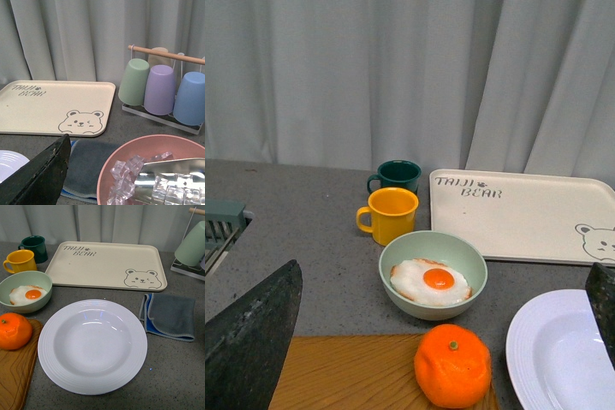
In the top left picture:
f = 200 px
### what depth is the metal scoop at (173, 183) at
0.300 m

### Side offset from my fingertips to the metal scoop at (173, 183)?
0.051 m right

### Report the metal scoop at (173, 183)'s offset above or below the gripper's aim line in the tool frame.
0.196 m down

